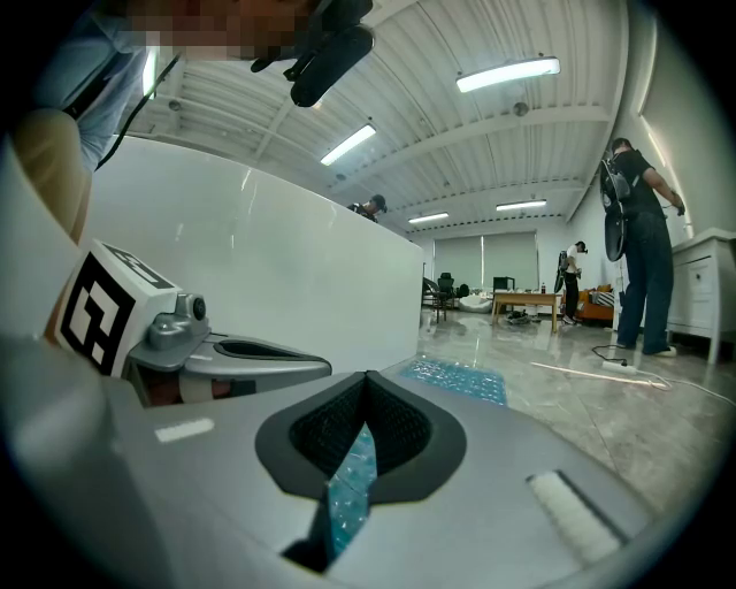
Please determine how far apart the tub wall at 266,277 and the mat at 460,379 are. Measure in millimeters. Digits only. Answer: 730
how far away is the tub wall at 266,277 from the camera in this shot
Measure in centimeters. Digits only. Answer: 35.1
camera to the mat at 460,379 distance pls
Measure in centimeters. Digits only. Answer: 59.7
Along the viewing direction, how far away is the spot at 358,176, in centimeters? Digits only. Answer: 334.5
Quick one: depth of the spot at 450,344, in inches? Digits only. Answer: 44.4
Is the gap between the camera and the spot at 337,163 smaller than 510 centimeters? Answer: yes
